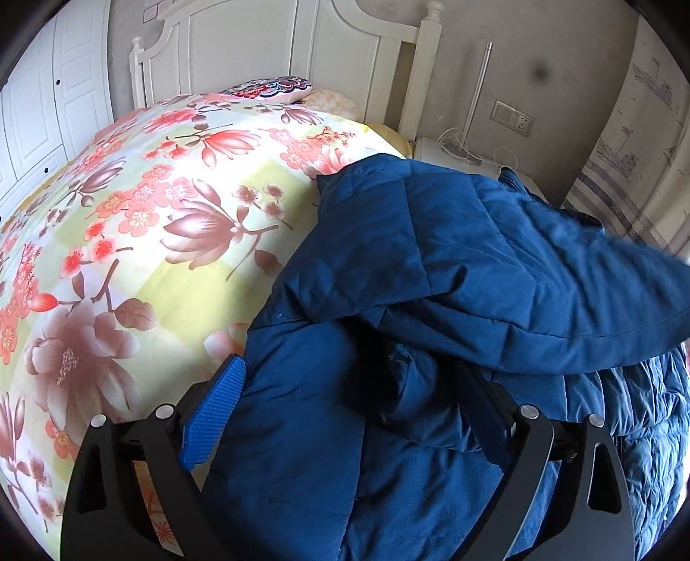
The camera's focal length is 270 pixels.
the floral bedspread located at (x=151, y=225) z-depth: 0.127m
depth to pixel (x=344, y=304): 0.107m
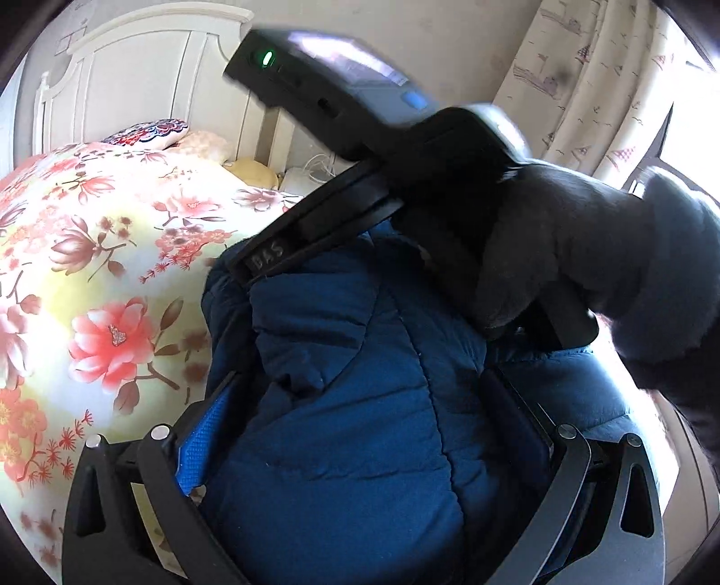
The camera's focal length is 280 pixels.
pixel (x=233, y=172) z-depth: 0.778m
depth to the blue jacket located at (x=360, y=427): 0.076m
